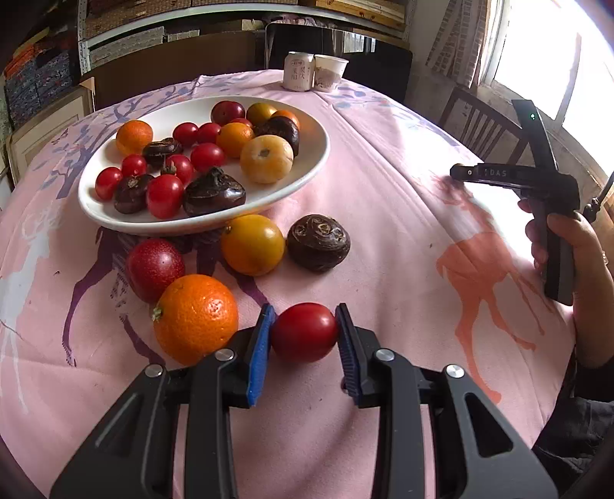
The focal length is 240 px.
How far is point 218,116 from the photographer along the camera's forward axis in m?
0.223

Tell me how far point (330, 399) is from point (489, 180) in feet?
0.863

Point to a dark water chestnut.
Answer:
[317, 242]

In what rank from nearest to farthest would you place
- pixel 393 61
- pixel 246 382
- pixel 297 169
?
pixel 246 382
pixel 297 169
pixel 393 61

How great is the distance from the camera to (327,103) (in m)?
0.376

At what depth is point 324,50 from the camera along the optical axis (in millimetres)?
1847

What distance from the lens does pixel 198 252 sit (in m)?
0.154

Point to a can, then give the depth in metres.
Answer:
(297, 71), 0.382 metres

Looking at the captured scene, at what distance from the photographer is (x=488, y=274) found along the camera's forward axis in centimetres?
16.6

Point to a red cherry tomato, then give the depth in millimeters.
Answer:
[305,332], 97 millimeters

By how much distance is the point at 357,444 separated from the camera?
8.9 cm

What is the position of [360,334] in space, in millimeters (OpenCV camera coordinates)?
(24, 34, 92)

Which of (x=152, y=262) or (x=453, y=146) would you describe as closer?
(x=152, y=262)

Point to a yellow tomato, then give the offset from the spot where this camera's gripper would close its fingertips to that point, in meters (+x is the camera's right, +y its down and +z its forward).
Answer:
(253, 244), offset (-0.027, -0.039, -0.004)

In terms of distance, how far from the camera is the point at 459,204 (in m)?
0.228

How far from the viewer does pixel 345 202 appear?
0.203 m

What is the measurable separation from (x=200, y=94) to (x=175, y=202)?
39.0 centimetres

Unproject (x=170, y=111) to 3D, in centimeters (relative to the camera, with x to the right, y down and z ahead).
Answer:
(-18.0, -19.2, 23.9)

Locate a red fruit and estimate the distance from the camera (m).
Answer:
[154,269], 0.109 m

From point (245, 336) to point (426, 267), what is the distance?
142mm

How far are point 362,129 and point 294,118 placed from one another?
0.447 ft

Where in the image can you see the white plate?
(307, 168)

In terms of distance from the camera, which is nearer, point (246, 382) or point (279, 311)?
point (246, 382)
